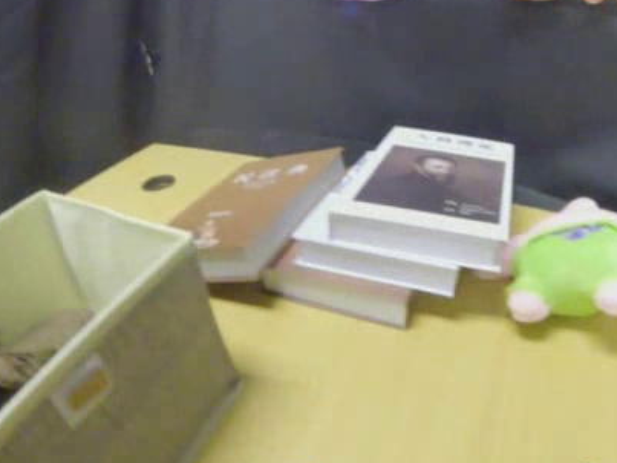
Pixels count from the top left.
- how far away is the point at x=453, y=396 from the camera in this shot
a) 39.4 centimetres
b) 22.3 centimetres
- a
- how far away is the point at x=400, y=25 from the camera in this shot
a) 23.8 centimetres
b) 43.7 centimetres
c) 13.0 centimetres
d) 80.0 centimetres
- d
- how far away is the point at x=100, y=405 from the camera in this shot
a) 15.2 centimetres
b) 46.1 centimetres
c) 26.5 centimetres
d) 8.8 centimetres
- c
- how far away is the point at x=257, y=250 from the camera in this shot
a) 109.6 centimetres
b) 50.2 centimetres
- b
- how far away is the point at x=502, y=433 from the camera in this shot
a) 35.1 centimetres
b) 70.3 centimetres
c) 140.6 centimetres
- a
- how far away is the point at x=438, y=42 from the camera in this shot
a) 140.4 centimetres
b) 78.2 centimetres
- b
